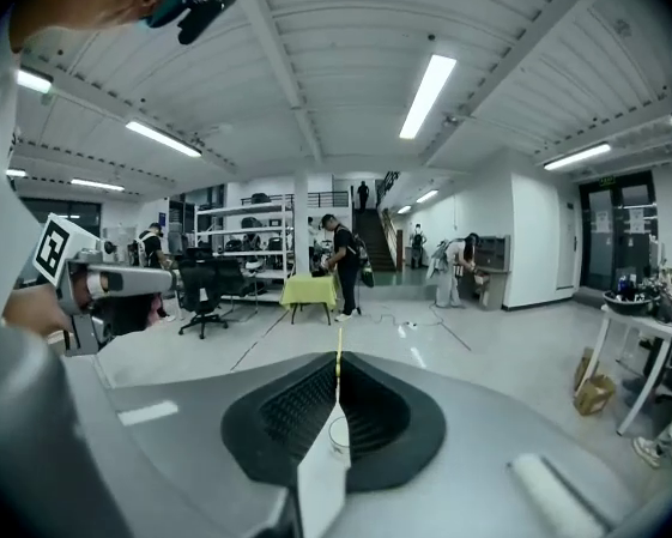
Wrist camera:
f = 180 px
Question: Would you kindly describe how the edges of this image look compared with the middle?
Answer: The view is strongly curved by a wide-angle lens, and the edges are darker than the middle.

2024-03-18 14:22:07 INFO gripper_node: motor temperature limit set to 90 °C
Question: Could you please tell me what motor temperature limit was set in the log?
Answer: 90 °C

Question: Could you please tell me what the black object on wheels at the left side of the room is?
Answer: An office chair

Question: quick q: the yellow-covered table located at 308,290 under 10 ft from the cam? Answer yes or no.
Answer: yes

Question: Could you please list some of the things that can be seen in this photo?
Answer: There are several people, a cloth-covered table, office chairs, metal shelves, a staircase, cardboard boxes and ceiling lights.

